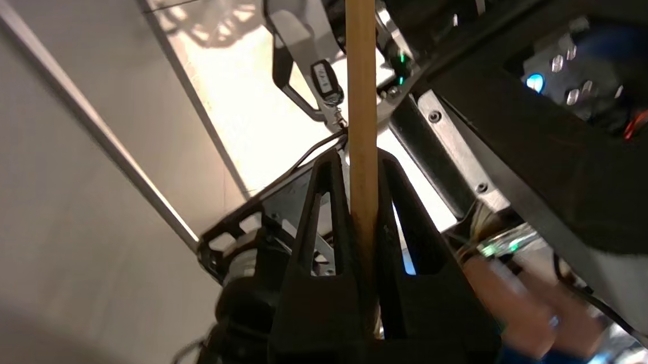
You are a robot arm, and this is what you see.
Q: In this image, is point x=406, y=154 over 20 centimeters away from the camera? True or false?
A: true
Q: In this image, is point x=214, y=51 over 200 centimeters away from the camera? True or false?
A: false
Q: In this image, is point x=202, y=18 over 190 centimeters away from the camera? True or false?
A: false
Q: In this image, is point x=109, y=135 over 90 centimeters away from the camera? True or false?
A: false
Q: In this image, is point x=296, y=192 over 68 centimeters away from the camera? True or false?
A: false
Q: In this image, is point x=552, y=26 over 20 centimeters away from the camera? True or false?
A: true
